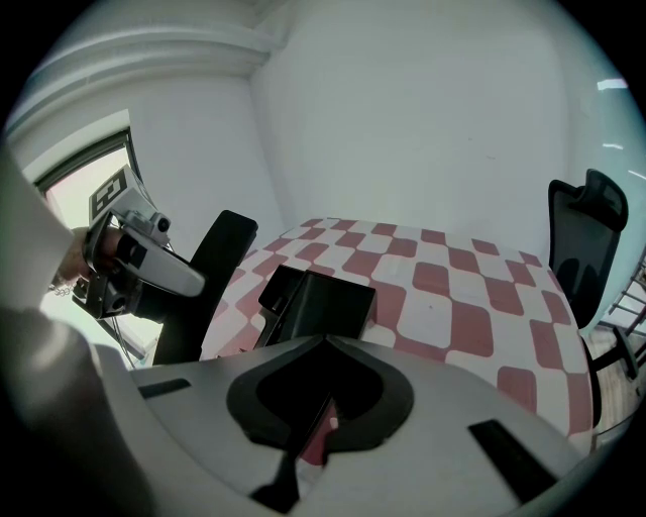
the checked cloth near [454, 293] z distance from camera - 20.5 cm
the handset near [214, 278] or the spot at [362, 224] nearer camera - the handset near [214, 278]
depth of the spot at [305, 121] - 87.6 cm
